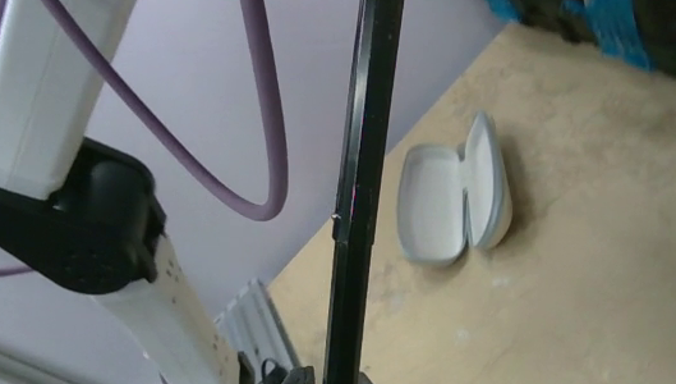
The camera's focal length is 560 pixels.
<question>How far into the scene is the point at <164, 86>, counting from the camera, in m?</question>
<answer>Approximately 0.710 meters.</answer>
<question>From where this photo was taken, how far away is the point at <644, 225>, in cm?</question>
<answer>Approximately 49.6 centimeters.</answer>
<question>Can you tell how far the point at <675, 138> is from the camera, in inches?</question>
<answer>Approximately 20.7 inches.</answer>
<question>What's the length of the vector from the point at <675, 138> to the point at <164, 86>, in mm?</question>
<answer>Approximately 577 millimeters.</answer>
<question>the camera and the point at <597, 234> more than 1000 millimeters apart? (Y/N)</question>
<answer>N.</answer>
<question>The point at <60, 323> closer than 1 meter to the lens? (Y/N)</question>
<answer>Y.</answer>
